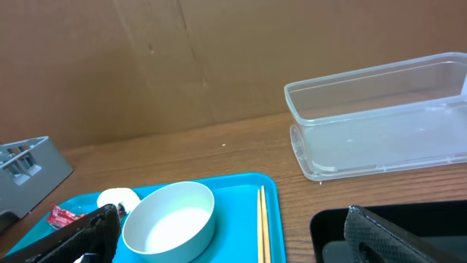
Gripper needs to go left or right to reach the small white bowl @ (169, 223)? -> left
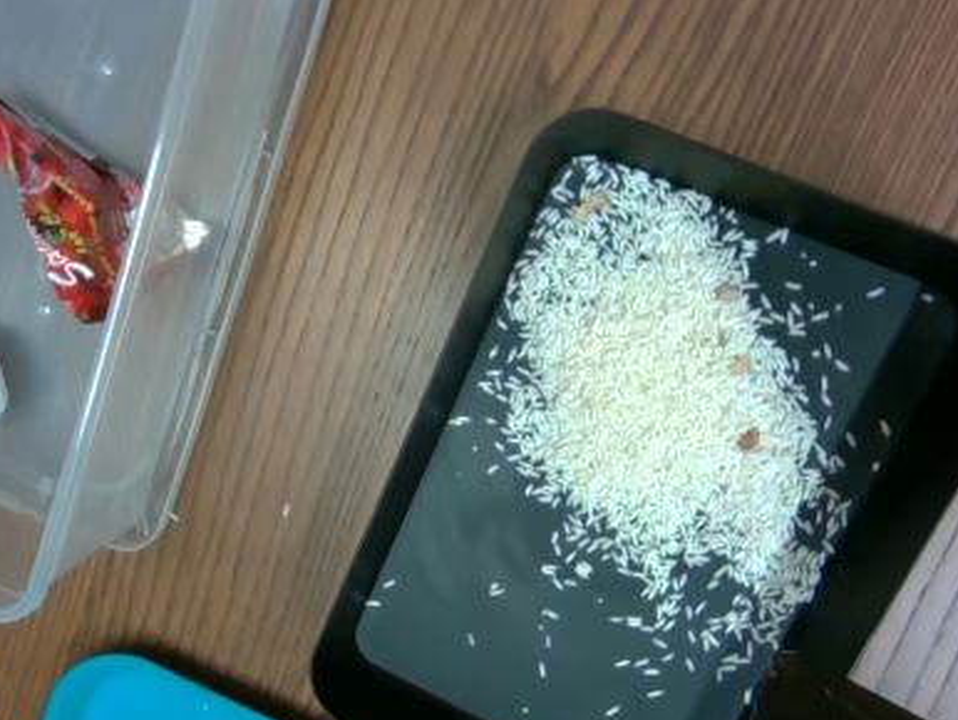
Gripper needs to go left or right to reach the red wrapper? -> left
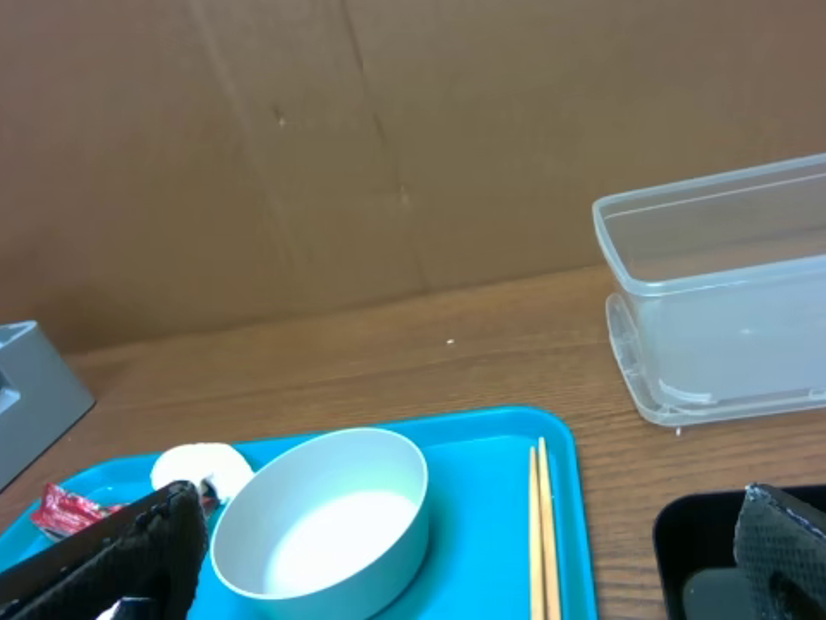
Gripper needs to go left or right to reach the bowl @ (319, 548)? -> left
